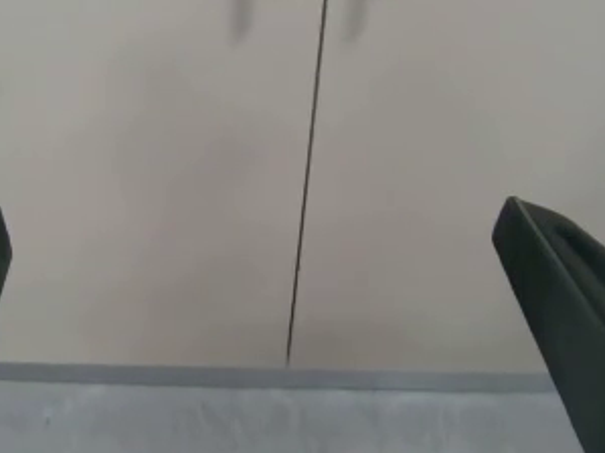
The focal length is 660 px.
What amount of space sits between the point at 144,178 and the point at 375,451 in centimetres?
43.4

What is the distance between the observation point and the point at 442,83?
50.9cm

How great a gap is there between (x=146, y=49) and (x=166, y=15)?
2.9 centimetres

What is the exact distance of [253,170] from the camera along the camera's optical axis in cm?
53.7

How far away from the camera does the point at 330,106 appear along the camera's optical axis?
50.7 centimetres

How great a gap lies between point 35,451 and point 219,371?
23.0 centimetres

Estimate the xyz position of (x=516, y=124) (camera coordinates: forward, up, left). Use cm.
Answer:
(54.4, 7.9, -16.3)

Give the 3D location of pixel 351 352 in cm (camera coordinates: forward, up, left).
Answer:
(71.0, -13.4, -5.0)

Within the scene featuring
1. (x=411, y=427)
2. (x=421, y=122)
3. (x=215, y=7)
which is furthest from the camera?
(x=411, y=427)

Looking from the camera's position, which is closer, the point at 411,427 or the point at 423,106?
the point at 423,106

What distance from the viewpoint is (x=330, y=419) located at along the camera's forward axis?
78.3 centimetres

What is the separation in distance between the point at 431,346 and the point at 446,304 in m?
0.07

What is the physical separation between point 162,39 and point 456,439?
0.57 m

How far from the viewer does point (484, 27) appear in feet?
1.59

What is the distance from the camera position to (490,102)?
52.6 cm

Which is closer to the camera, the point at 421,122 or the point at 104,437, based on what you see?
the point at 421,122

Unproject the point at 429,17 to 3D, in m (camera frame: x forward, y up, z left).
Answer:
(0.473, 0.142, -0.085)

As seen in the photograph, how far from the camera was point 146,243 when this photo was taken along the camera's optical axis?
1.882ft

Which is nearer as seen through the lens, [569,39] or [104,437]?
[569,39]

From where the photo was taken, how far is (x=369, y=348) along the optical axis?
0.71m

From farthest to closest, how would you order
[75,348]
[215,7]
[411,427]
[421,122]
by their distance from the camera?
1. [411,427]
2. [75,348]
3. [421,122]
4. [215,7]

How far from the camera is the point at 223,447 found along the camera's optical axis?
74.4 cm

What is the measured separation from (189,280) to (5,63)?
0.827 ft
